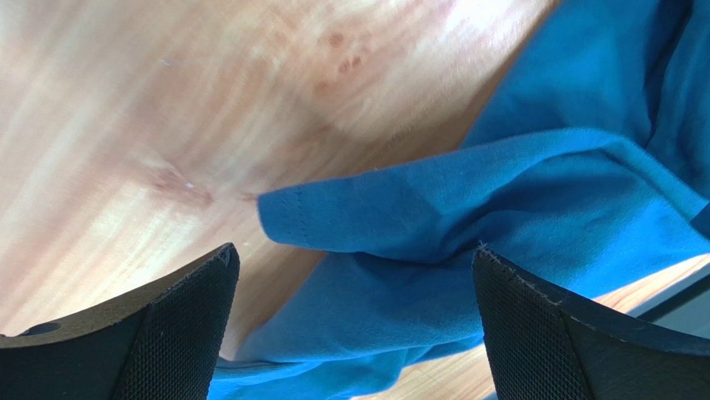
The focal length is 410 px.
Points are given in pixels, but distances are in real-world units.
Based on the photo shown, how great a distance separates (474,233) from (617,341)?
0.099m

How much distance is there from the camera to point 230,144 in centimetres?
16.9

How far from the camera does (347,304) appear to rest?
17.4cm

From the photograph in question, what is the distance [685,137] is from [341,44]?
0.472ft

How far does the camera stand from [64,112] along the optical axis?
0.152 metres

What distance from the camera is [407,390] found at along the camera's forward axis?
29.6 centimetres

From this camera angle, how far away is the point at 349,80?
0.163 meters

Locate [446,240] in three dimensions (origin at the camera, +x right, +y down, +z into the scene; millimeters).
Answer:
(38, 17, 167)

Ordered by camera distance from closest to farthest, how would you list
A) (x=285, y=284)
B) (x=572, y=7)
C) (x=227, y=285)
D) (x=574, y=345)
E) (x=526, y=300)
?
(x=574, y=345) < (x=526, y=300) < (x=227, y=285) < (x=572, y=7) < (x=285, y=284)

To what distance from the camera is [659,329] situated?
0.252 ft

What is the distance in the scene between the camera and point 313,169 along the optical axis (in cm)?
18.2

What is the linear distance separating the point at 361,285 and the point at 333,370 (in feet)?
0.252

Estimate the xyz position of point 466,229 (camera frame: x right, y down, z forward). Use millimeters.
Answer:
(46, 12, 167)

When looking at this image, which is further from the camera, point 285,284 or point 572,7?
point 285,284

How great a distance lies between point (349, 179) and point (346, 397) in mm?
149

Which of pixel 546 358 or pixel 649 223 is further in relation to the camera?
pixel 649 223

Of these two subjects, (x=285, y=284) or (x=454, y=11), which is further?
(x=285, y=284)

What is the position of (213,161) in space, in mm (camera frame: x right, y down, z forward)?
(-60, -16, 173)

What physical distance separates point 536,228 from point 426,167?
0.047 metres

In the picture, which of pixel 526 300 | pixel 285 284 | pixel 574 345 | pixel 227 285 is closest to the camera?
pixel 574 345

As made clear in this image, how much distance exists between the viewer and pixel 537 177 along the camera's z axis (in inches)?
6.28

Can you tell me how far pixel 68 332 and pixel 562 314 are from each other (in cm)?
9.5

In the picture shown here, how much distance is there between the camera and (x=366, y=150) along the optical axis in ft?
0.596
